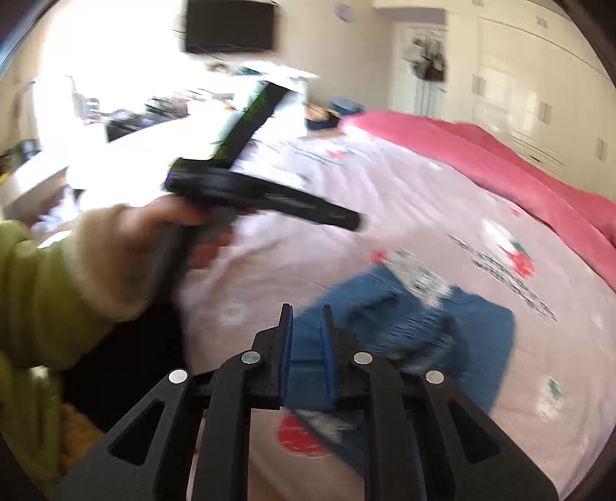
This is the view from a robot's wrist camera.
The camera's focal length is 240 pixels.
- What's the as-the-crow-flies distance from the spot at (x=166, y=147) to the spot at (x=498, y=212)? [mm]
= 1548
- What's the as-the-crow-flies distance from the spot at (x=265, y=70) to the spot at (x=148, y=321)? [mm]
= 1702
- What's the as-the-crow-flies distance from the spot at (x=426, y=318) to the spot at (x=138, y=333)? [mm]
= 318
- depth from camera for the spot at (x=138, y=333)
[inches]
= 8.7
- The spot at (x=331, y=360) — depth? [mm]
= 80
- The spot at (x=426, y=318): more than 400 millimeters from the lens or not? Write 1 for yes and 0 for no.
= 0
